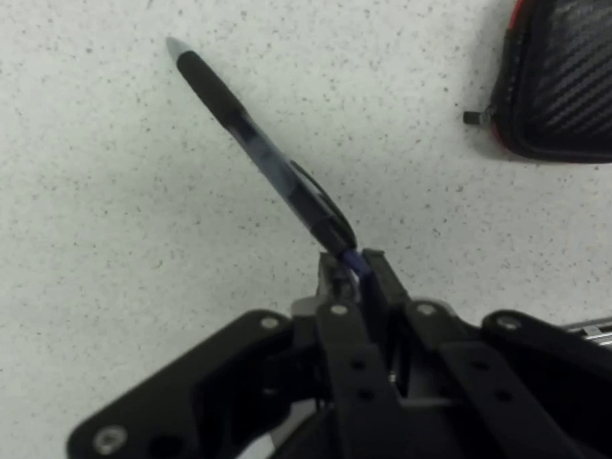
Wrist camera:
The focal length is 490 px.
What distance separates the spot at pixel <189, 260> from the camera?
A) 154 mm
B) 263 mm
B)

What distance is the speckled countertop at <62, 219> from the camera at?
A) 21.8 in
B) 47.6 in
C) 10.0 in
C)

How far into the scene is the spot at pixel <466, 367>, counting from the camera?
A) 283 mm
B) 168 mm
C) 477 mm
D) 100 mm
D)

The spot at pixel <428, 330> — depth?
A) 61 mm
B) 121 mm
B)

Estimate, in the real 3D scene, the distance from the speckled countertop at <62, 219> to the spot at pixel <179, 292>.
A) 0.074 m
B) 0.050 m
A)

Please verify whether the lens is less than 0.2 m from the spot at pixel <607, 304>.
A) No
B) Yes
A)

